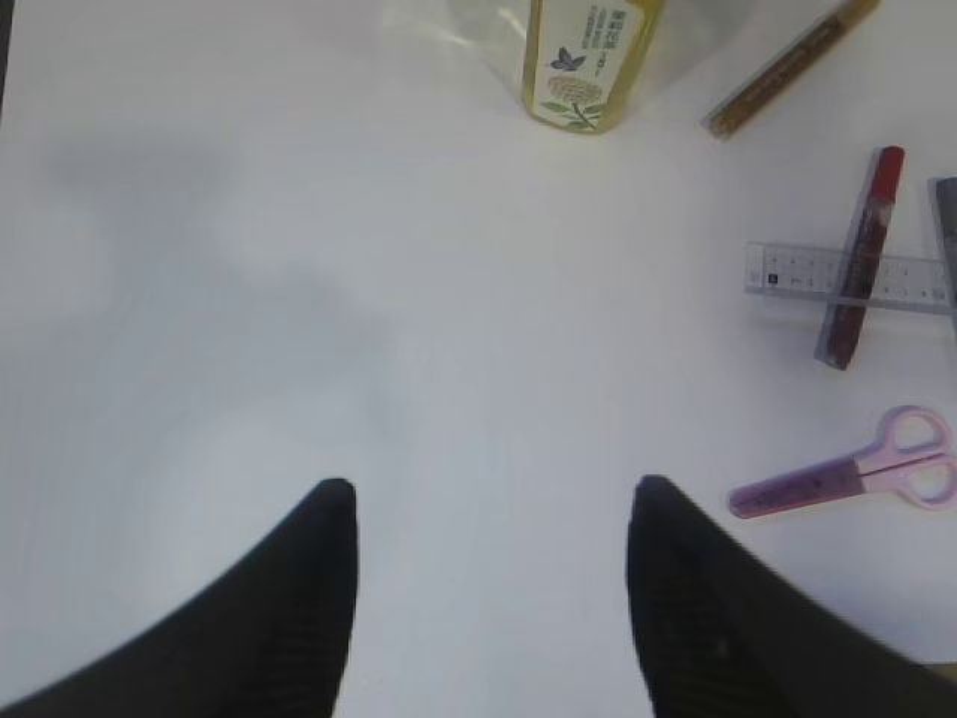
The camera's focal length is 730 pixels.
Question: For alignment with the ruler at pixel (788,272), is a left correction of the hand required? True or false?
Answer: False

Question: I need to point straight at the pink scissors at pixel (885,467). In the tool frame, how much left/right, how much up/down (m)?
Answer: Right: 0.211 m, down: 0.133 m

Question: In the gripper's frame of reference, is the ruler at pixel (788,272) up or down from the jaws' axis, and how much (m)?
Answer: Down: 0.043 m

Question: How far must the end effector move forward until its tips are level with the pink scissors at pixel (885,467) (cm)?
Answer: 24.1 cm

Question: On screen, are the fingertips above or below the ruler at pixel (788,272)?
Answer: Below

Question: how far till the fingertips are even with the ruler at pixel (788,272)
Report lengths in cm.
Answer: 29.6 cm

